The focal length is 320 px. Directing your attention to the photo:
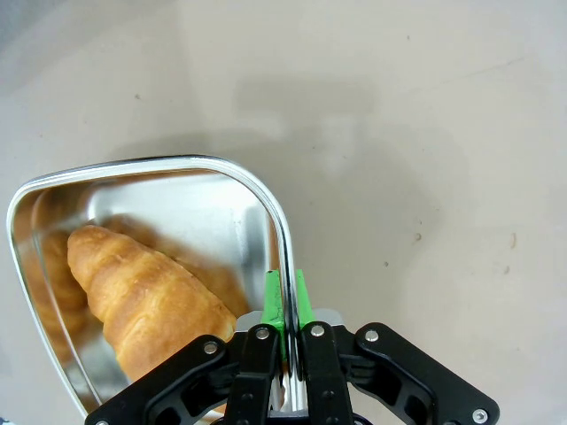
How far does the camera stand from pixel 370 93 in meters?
0.171

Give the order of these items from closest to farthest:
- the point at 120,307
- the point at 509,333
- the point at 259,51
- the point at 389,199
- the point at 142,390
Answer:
the point at 142,390 → the point at 120,307 → the point at 259,51 → the point at 389,199 → the point at 509,333

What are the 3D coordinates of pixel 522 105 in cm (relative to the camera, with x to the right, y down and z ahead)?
(16.3, -7.8, 16.7)

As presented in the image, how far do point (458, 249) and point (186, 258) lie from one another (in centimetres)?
17.5

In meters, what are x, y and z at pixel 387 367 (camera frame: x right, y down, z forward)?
(0.032, 0.046, 0.089)

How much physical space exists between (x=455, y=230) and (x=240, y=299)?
0.476ft

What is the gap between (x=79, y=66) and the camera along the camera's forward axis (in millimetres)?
167

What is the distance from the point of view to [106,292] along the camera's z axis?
0.146 m

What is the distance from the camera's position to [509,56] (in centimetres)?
15.9

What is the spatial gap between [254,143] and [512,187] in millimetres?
176

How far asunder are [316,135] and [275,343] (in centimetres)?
12.0

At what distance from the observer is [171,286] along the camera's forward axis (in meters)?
0.152

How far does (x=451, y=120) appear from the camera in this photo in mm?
173

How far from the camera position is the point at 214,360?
92 mm

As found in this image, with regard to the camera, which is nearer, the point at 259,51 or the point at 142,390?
the point at 142,390

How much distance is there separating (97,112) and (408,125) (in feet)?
0.641

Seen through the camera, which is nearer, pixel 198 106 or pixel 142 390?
pixel 142 390

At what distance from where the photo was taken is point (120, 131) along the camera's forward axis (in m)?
0.179

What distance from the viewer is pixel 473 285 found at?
202 millimetres

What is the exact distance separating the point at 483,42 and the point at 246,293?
22.2cm

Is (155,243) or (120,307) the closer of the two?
(120,307)

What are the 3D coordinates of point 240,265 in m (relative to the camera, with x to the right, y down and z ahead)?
(-0.025, 0.026, 0.182)

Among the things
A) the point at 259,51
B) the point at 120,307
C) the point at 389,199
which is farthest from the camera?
the point at 389,199
